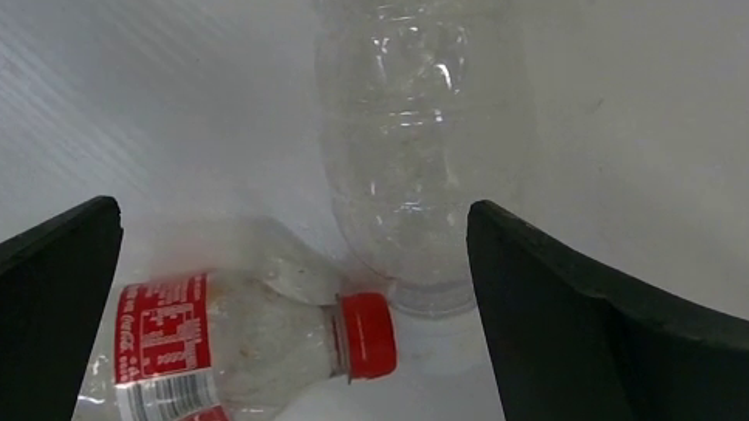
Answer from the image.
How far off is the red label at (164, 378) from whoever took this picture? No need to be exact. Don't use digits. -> Nineteen centimetres.
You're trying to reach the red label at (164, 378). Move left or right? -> Left.
